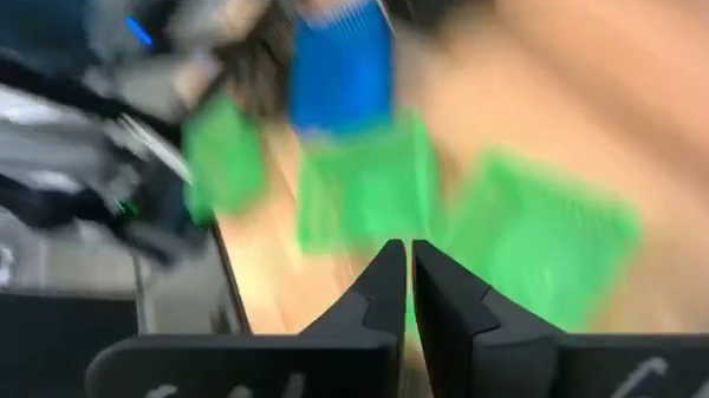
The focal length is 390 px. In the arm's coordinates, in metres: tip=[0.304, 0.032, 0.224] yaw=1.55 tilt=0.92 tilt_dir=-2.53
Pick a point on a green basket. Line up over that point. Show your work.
Green basket: pixel (545, 237)
Spot straight below the gripper: (583, 297)
Error right in the picture: about -0.020 m
Error up in the picture: about 0.047 m
Picture right, in the arm's axes = (cos(yaw), sin(yaw)) = (cos(1.55), sin(1.55)) = (0.021, 1.000)
Picture up, in the arm's axes = (-sin(yaw), cos(yaw)) = (-1.000, 0.021)
Move = error right * picture right + error up * picture up = -0.020 * (0.021, 1.000) + 0.047 * (-1.000, 0.021) = (-0.047, -0.019) m
New position = tip + move = (0.304, 0.032) + (-0.047, -0.019) = (0.257, 0.013) m
Distance to move = sqrt((-0.047)^2 + (-0.019)^2) = 0.051 m
Lined up to begin with (within 0.02 m)? 0.051 >= 0.02, so no
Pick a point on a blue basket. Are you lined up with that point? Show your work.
Blue basket: pixel (343, 66)
Spot straight below the gripper: (583, 297)
Error right in the picture: about -0.229 m
Error up in the picture: about 0.294 m
Picture right, in the arm's axes = (cos(yaw), sin(yaw)) = (cos(1.55), sin(1.55)) = (0.021, 1.000)
Picture up, in the arm's axes = (-sin(yaw), cos(yaw)) = (-1.000, 0.021)
Move = error right * picture right + error up * picture up = -0.229 * (0.021, 1.000) + 0.294 * (-1.000, 0.021) = (-0.299, -0.223) m
New position = tip + move = (0.304, 0.032) + (-0.299, -0.223) = (0.005, -0.191) m
Distance to move = sqrt((-0.299)^2 + (-0.223)^2) = 0.373 m
Lined up (within 0.02 m)? 0.373 >= 0.02, so no
